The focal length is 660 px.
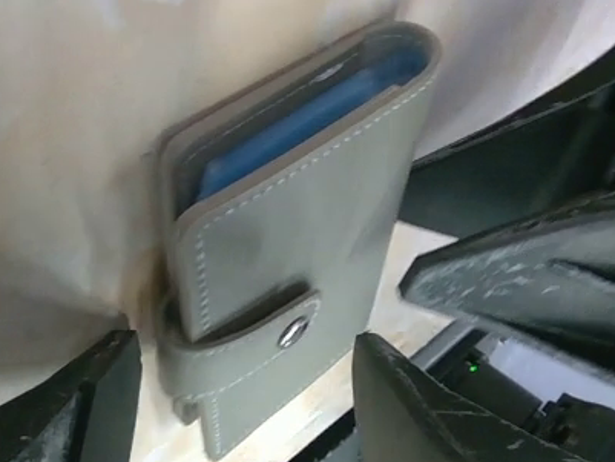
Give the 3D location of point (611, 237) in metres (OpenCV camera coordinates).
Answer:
(0.072, 0.002, 0.165)

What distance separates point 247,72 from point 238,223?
29 millimetres

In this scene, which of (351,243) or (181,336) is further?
(351,243)

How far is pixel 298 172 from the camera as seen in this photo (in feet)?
0.433

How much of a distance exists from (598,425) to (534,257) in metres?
0.324

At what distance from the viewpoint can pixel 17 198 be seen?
0.101m

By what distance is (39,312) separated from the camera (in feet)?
0.391

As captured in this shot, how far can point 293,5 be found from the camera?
0.425 ft

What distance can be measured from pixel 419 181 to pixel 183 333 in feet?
0.308

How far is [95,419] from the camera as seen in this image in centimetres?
9.9

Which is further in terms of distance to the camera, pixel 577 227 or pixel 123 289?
pixel 577 227

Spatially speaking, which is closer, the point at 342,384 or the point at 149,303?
the point at 149,303

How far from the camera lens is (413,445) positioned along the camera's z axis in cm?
8.9

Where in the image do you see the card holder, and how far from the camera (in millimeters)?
[299,211], 141 millimeters

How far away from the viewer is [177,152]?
12.1cm

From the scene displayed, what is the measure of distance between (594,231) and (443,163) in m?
0.051

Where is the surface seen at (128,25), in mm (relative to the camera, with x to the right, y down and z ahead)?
(-28, -31, 100)

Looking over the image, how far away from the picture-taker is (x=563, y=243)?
165mm
